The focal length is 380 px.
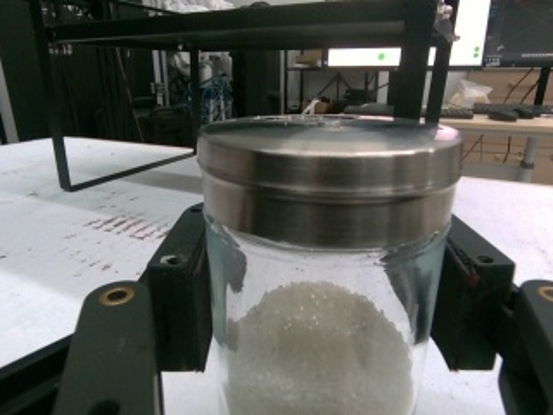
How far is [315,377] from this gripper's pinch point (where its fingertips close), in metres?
0.058

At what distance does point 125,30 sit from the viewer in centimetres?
28.8

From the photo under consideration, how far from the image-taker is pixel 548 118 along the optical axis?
1.222 m

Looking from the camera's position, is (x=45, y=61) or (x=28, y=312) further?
(x=45, y=61)

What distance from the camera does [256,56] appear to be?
244.8 cm

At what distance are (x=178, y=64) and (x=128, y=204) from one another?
253.1 centimetres

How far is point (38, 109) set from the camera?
1.856 m

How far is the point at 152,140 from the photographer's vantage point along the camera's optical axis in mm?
2008

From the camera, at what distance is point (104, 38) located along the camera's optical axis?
0.302m

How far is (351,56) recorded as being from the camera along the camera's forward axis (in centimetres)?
148.9

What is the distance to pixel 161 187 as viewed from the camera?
1.255 feet

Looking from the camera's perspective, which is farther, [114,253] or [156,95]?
[156,95]

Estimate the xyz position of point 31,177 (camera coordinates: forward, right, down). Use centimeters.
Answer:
(41.9, -27.4, -3.4)

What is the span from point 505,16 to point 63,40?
153.2 centimetres

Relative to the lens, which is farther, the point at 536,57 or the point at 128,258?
the point at 536,57

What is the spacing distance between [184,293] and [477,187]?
1.270 feet

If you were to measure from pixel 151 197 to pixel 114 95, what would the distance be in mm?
1255

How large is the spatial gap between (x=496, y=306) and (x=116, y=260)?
0.218m

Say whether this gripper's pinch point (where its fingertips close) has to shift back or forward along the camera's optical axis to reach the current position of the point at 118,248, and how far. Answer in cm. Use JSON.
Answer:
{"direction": "forward", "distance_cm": 13.9}

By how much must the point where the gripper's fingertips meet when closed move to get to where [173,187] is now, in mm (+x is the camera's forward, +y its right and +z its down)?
(271, -114, -29)

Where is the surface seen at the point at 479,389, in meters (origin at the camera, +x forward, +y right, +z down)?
(0.141, 0.077, 0.069)

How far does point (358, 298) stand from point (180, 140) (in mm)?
2217

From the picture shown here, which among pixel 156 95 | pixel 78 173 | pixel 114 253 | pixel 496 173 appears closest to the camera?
pixel 114 253

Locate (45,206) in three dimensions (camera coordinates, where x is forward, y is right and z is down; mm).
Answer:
(330, -203, -1)

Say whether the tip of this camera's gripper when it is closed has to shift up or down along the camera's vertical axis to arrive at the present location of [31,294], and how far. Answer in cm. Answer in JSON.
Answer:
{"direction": "down", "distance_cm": 3.8}

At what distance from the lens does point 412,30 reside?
0.195 m

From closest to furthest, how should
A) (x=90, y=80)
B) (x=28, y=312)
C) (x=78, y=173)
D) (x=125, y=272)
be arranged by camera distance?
1. (x=28, y=312)
2. (x=125, y=272)
3. (x=78, y=173)
4. (x=90, y=80)
